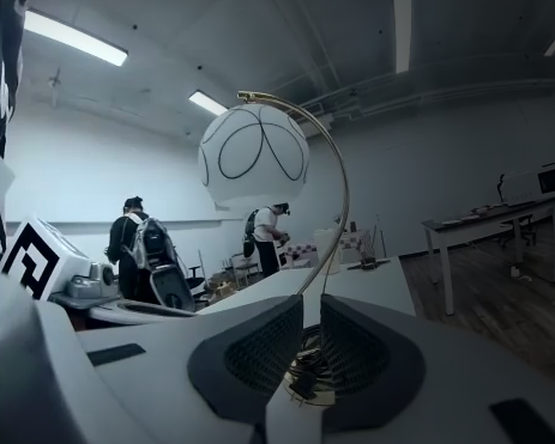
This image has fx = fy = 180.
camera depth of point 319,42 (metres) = 1.7
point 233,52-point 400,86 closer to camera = point 233,52
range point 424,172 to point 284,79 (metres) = 3.0
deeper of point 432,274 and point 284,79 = point 284,79
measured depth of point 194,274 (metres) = 3.0
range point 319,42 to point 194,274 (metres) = 4.0
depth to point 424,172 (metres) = 2.5
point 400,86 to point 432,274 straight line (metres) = 3.4
